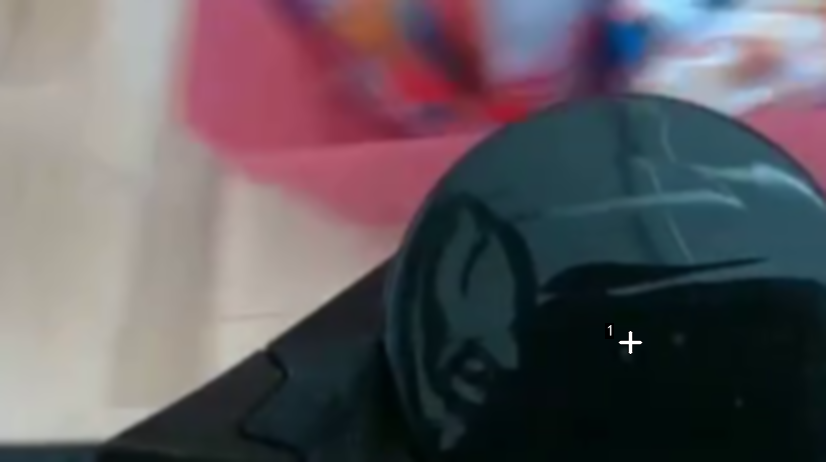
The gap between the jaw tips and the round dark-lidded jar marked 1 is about 37 millimeters.
